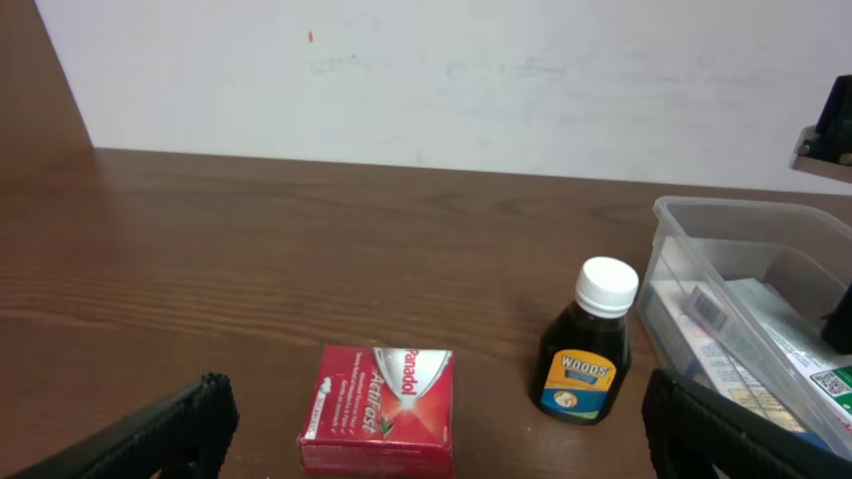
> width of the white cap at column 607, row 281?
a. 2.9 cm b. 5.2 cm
a. 2.9 cm
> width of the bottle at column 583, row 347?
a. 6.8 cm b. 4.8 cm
b. 4.8 cm
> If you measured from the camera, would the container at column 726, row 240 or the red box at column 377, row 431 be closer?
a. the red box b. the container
a. the red box
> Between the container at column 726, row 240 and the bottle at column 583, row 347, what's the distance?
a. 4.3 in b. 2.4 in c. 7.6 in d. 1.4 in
c. 7.6 in
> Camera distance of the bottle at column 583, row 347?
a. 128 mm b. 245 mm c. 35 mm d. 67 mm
b. 245 mm
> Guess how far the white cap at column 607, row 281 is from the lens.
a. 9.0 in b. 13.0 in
a. 9.0 in
